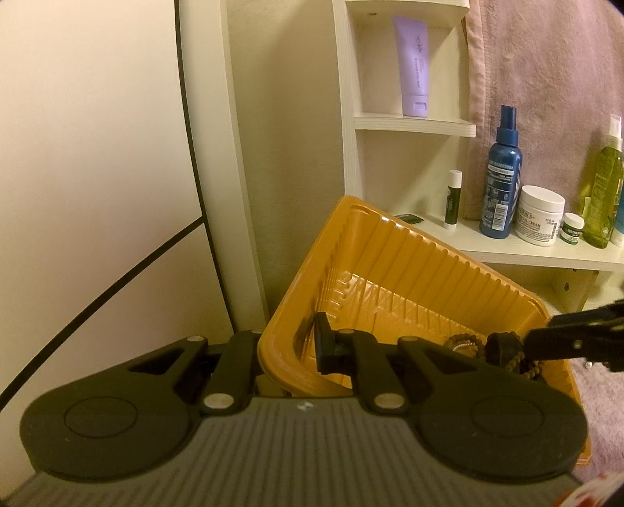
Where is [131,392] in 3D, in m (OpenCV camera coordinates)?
(-0.043, 0.037, 0.056)

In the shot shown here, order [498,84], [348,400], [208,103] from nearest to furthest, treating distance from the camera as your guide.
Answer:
1. [348,400]
2. [498,84]
3. [208,103]

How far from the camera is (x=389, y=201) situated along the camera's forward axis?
0.38m

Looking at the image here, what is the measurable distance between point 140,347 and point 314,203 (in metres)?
0.30

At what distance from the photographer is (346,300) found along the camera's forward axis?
0.784ft

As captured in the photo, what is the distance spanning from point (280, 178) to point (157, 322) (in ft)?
0.85

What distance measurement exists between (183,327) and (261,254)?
0.575 feet

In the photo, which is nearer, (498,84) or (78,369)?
(78,369)

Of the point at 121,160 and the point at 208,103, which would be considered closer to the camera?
the point at 121,160

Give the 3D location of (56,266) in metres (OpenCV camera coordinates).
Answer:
(-0.226, 0.020, 0.192)

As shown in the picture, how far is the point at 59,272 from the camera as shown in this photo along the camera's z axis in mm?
196

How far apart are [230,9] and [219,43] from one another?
6.2 centimetres

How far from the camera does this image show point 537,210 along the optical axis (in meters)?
0.25

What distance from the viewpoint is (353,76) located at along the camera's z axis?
0.25m

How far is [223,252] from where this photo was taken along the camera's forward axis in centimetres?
44.8

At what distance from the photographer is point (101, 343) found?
0.24 metres

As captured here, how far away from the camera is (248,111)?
361mm

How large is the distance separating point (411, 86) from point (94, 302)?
1.283 ft

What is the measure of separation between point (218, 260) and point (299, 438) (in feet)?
1.41

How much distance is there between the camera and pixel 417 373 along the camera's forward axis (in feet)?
0.23

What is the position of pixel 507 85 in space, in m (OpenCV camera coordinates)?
(0.243, -0.191, 0.243)

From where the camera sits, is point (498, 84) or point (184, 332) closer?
point (498, 84)

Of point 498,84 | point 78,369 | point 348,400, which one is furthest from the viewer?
point 498,84
